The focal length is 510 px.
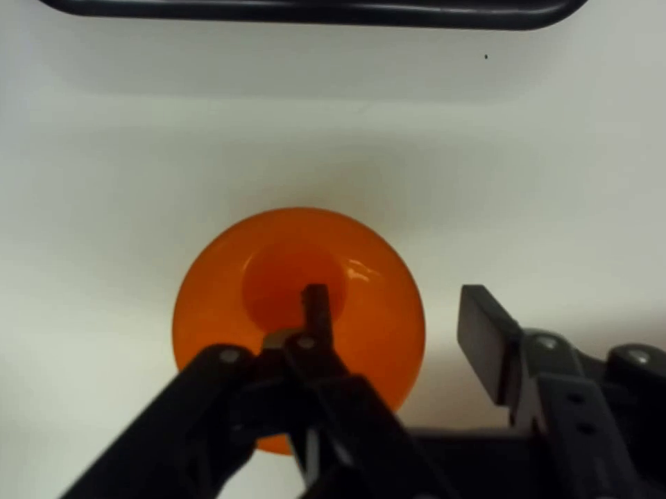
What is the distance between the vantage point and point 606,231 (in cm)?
24.9

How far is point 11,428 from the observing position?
0.229 m

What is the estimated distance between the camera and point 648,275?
253 mm

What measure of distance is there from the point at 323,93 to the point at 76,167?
116 mm

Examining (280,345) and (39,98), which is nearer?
(280,345)

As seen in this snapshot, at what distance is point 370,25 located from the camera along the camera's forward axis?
0.228m

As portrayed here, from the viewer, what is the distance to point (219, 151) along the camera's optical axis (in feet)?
0.744

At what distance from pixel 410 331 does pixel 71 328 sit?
0.521 ft

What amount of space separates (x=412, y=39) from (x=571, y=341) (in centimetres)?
16.0

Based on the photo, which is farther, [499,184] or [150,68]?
[499,184]

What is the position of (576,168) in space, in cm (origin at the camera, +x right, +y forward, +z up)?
(11.2, 24.4, 3.7)

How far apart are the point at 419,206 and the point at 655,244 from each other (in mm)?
114

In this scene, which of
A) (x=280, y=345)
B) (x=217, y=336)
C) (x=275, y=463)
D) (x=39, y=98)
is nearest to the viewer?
(x=280, y=345)

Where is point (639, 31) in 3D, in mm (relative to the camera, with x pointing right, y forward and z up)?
(139, 242, 99)

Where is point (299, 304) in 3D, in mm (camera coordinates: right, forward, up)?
(-11, 166, -18)

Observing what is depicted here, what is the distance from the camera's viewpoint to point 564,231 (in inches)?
9.71

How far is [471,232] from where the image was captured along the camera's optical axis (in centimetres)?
24.2

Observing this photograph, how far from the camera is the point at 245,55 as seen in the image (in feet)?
0.736

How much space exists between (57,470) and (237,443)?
0.170m

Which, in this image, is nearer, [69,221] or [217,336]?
[217,336]

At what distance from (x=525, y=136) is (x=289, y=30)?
0.386 feet

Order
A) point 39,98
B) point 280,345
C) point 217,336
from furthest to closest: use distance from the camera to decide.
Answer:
point 39,98 > point 217,336 > point 280,345

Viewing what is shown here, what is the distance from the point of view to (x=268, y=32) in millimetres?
224
